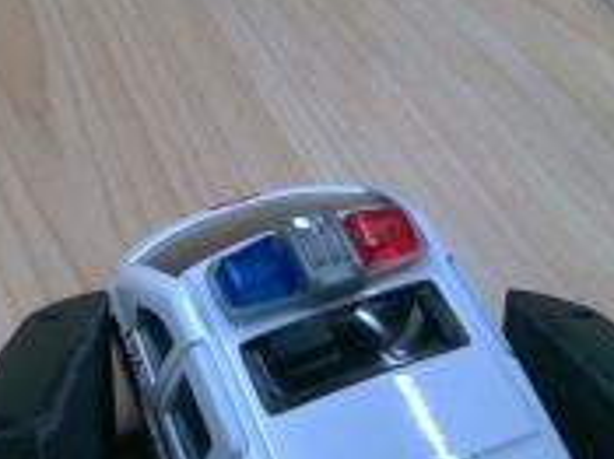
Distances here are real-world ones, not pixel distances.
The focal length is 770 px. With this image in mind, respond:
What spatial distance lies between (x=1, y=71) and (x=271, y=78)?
2.09 inches

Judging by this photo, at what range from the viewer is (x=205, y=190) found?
13.4cm

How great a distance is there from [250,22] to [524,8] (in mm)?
56

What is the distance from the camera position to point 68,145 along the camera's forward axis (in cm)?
13.8

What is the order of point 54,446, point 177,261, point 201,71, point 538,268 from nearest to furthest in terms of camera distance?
point 54,446 < point 177,261 < point 538,268 < point 201,71

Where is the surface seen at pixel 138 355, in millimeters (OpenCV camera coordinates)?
(-19, 14, 84)

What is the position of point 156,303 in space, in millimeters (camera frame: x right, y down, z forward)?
(-16, 8, 79)

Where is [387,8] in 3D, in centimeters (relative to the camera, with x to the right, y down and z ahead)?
(1.6, -4.5, 16.3)

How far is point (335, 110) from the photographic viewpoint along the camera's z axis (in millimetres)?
146

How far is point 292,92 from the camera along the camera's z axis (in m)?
0.148

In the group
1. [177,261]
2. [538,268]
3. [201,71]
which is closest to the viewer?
[177,261]

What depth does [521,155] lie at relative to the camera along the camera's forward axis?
142 millimetres

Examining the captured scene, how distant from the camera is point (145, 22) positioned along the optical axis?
0.157m

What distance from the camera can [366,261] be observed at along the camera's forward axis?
7.8cm

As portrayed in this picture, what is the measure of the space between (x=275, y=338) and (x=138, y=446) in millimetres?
29

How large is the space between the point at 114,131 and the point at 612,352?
95mm

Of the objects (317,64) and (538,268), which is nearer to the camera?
(538,268)

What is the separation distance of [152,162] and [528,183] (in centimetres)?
6.7

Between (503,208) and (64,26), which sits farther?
(64,26)

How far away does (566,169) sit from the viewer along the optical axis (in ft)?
0.462

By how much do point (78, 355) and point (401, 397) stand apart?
33 mm

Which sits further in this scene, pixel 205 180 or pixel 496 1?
pixel 496 1

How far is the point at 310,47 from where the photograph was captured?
15.6cm
